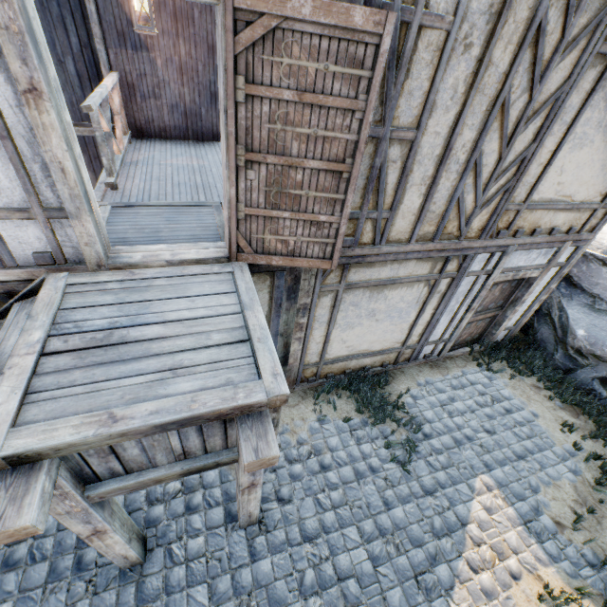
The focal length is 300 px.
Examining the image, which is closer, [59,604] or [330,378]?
[59,604]

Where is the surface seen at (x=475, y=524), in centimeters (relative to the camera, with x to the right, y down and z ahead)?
(254, 325, 448)

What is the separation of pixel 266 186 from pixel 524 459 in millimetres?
6227

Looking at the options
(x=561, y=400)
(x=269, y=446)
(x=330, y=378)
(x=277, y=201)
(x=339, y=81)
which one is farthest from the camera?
(x=561, y=400)

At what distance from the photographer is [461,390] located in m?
6.32

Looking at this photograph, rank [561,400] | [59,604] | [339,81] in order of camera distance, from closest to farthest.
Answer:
1. [339,81]
2. [59,604]
3. [561,400]

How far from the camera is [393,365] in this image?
252 inches

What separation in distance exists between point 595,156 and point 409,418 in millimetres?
4893

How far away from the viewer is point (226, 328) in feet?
8.77

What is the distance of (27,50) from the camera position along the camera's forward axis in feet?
6.46

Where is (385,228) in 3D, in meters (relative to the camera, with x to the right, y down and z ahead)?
(1.06, -0.97, 3.92)

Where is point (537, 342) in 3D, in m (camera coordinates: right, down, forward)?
(5.79, 0.98, 7.52)

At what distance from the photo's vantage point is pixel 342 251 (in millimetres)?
3930

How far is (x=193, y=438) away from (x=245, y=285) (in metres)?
1.46

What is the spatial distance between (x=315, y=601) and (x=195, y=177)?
6.45 metres

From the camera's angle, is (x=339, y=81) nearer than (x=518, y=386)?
Yes

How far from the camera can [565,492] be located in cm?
499

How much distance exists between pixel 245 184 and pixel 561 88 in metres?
3.73

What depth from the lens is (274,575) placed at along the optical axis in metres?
3.76

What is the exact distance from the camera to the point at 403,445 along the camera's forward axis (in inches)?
204

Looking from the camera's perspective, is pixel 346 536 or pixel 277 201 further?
pixel 346 536

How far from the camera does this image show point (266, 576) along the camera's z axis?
375 centimetres

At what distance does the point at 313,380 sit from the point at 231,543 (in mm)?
2705
